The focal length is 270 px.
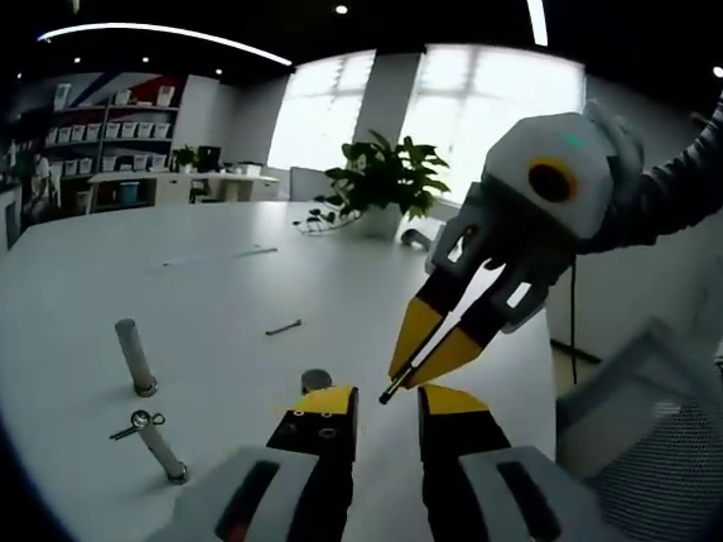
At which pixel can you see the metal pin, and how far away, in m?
(317,379), 0.154 m

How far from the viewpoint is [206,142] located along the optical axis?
4.243 metres

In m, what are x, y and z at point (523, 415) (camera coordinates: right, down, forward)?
(0.168, 0.154, 0.215)

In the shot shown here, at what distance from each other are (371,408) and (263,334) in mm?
148

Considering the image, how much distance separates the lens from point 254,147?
14.607 feet

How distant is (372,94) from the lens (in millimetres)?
2726

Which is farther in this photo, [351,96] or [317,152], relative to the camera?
[317,152]

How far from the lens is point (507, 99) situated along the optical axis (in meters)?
1.943

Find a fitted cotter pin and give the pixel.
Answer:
(139, 425)

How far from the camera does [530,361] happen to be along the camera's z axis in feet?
1.043

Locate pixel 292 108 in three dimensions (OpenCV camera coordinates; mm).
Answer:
(-1218, -2728, 3813)

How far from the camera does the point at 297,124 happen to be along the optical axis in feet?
12.377

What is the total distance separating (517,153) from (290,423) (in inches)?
5.91

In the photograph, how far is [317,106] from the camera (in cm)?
349.3

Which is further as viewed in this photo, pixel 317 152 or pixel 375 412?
pixel 317 152

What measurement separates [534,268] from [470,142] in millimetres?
2666

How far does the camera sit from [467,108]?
2.209 m

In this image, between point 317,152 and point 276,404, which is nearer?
point 276,404

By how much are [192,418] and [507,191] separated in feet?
0.876
